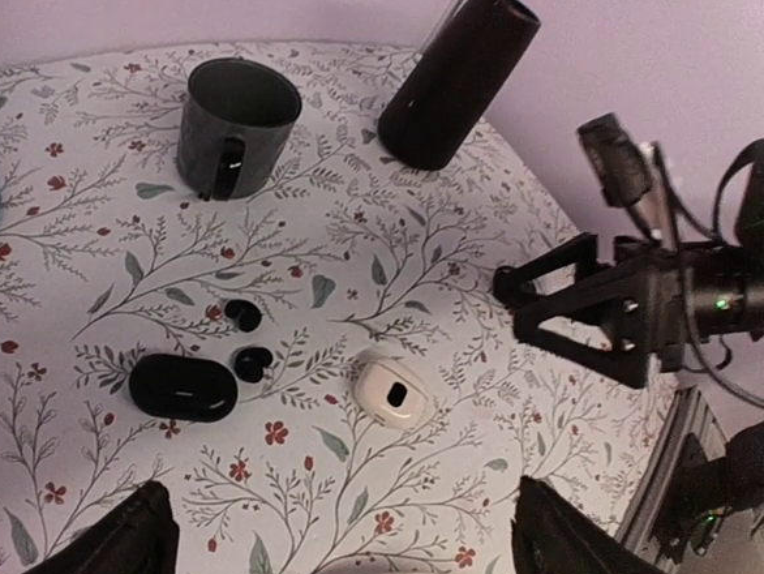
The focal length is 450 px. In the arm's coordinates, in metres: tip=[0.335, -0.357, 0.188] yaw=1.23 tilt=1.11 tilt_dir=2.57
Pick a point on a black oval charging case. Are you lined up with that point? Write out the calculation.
Black oval charging case: at (183, 388)
Spot straight below the gripper: (217, 533)
Error right in the picture ~ -0.033 m
Error up in the picture ~ 0.079 m
Picture right, in the arm's axes = (cos(yaw), sin(yaw)) = (cos(1.23), sin(1.23)) = (0.334, 0.942)
Picture up, in the arm's axes = (-sin(yaw), cos(yaw)) = (-0.942, 0.334)
Move = error right * picture right + error up * picture up = -0.033 * (0.334, 0.942) + 0.079 * (-0.942, 0.334) = (-0.085, -0.005) m
Target = tip + move = (0.335, -0.357) + (-0.085, -0.005) = (0.250, -0.362) m
Distance to move = sqrt((-0.085)**2 + (-0.005)**2) = 0.085 m
Lined up (within 0.02 m)? 0.085 >= 0.02, so no
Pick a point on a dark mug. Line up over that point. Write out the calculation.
Dark mug: at (220, 145)
Spot straight below the gripper: (217, 533)
Error right in the picture ~ -0.047 m
Error up in the picture ~ 0.238 m
Picture right, in the arm's axes = (cos(yaw), sin(yaw)) = (cos(1.23), sin(1.23)) = (0.334, 0.942)
Picture up, in the arm's axes = (-sin(yaw), cos(yaw)) = (-0.942, 0.334)
Move = error right * picture right + error up * picture up = -0.047 * (0.334, 0.942) + 0.238 * (-0.942, 0.334) = (-0.240, 0.035) m
Target = tip + move = (0.335, -0.357) + (-0.240, 0.035) = (0.095, -0.322) m
Distance to move = sqrt((-0.240)**2 + 0.035**2) = 0.243 m
Lined up to begin with (within 0.02 m)? 0.243 >= 0.02, so no
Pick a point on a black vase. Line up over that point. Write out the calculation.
Black vase: at (467, 64)
Spot straight below the gripper: (217, 533)
Error right in the picture ~ 0.143 m
Error up in the picture ~ 0.385 m
Picture right, in the arm's axes = (cos(yaw), sin(yaw)) = (cos(1.23), sin(1.23)) = (0.334, 0.942)
Picture up, in the arm's axes = (-sin(yaw), cos(yaw)) = (-0.942, 0.334)
Move = error right * picture right + error up * picture up = 0.143 * (0.334, 0.942) + 0.385 * (-0.942, 0.334) = (-0.315, 0.263) m
Target = tip + move = (0.335, -0.357) + (-0.315, 0.263) = (0.020, -0.094) m
Distance to move = sqrt((-0.315)**2 + 0.263**2) = 0.410 m
Lined up to begin with (within 0.02 m)? 0.410 >= 0.02, so no
